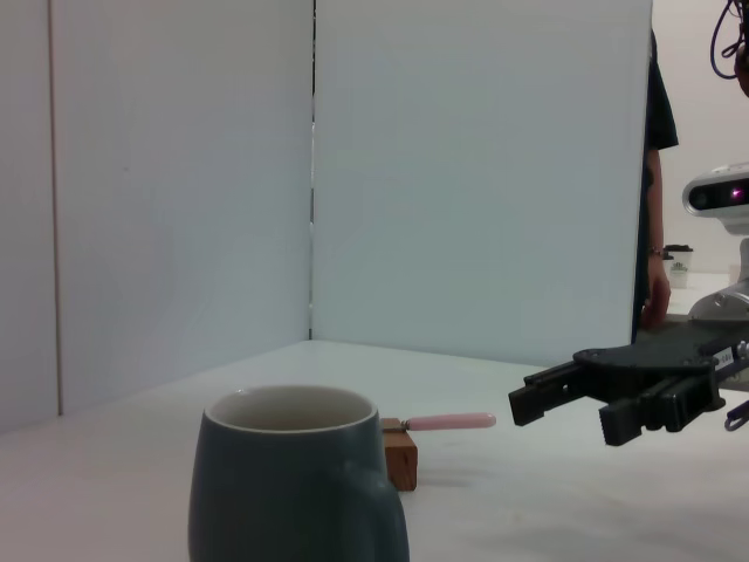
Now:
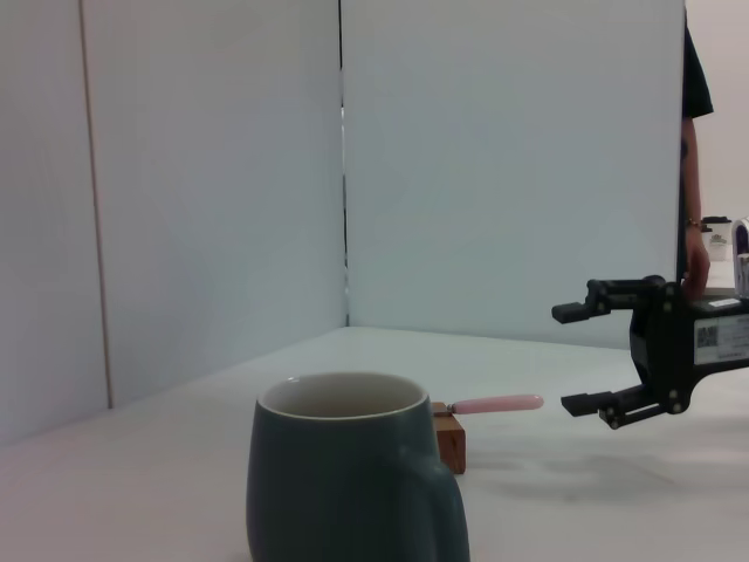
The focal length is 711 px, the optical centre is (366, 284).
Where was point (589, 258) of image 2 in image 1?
[549, 280]
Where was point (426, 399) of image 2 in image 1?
[375, 415]
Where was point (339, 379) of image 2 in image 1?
[291, 392]
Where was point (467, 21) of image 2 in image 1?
[438, 43]
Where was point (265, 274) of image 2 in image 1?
[227, 284]
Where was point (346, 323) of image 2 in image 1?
[309, 337]
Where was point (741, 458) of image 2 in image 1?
[686, 482]
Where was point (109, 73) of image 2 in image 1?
[75, 76]
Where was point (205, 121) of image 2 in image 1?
[172, 128]
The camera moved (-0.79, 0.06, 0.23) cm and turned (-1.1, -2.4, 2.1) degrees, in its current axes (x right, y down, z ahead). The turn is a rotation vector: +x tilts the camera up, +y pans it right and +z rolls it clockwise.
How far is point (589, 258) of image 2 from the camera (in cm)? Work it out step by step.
In image 1: (549, 280)
Lens distortion: small
Without the rotation = (549, 280) rotated by (1.1, 2.4, -2.1) degrees = (581, 259)
Shift in x = 581 - 589 = -8 px, too small to triangulate
Depth: about 86.2 cm
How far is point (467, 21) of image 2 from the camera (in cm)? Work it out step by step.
In image 1: (438, 43)
Lens distortion: small
Without the rotation = (438, 43) rotated by (1.1, 2.4, -2.1) degrees = (460, 23)
Shift in x = 460 - 467 = -7 px, too small to triangulate
Depth: about 89.0 cm
